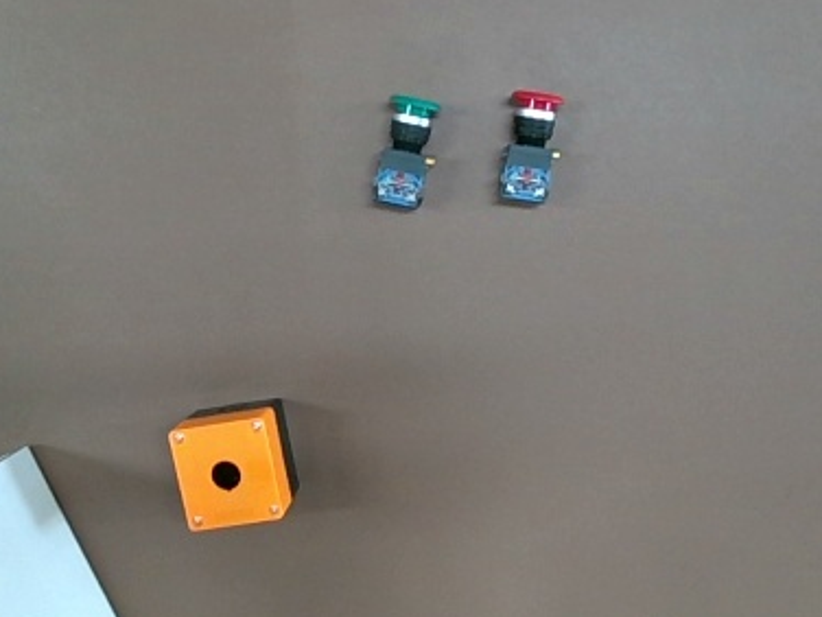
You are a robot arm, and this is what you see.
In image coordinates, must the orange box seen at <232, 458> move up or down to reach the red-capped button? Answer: up
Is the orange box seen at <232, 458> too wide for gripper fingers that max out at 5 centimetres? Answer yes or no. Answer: yes
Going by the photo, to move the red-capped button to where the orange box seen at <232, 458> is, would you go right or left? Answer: left
